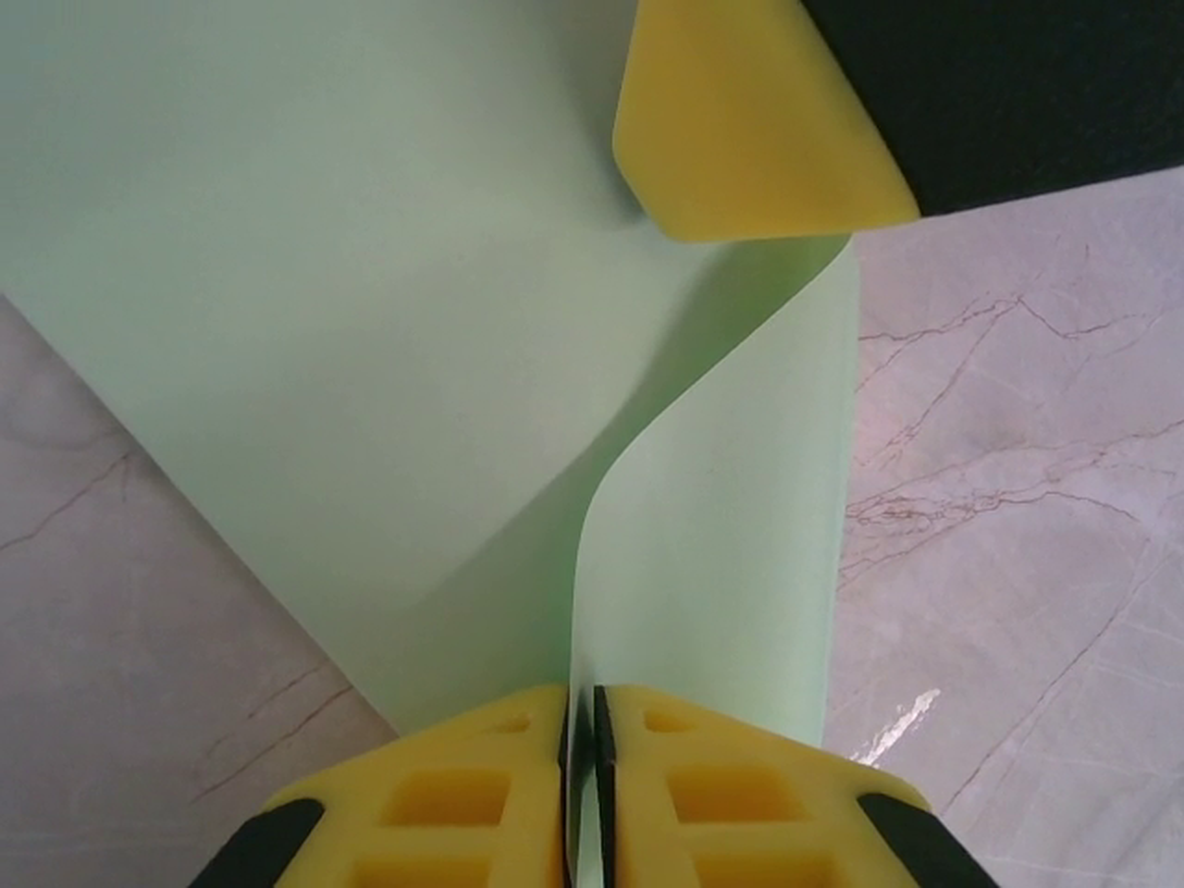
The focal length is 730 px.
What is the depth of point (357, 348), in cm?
8.3
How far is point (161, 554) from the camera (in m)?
0.075
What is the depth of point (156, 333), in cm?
7.5
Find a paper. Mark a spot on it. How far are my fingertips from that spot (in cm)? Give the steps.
Where the fingertips would meet: pixel (587, 721), depth ≈ 9.3 cm
Paper: pixel (335, 245), depth ≈ 8.2 cm
Forward = object depth − fingertip depth = 8.2 − 9.3 = -1.1 cm
Right of the fingertips ≈ -2.9 cm
Down from the fingertips ≈ -5.8 cm
Total distance = √(forward² + right² + down²) = √((-1.1)² + (-2.9)² + (-5.8)²) = 6.6 cm
